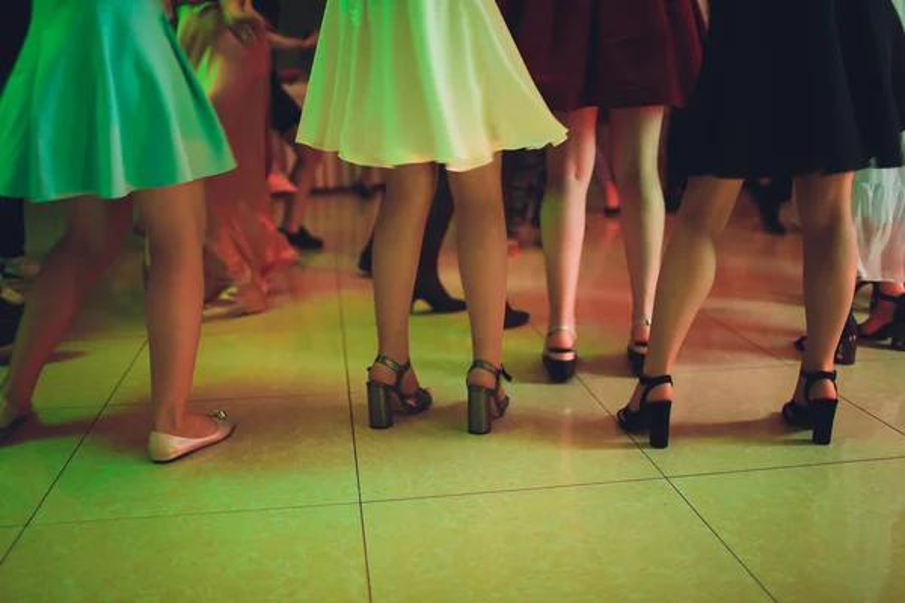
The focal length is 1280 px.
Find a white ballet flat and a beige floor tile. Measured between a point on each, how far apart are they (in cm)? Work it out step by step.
White ballet flat: at (187, 443), depth: about 272.8 cm
Beige floor tile: at (219, 472), depth: about 265.8 cm
Offset in the image plane: about 9.5 cm
Depth offset = 272.8 - 265.8 = 7.0 cm
Distance = sqrt(offset in the image plane^2 + depth offset^2) = sqrt(9.5^2 + 7.0^2) = 11.8 cm
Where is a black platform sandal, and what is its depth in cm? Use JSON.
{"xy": [486, 400], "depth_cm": 280.7}
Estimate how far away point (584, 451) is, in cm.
272.5
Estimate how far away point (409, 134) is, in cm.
255.8
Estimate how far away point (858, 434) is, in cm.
277.8
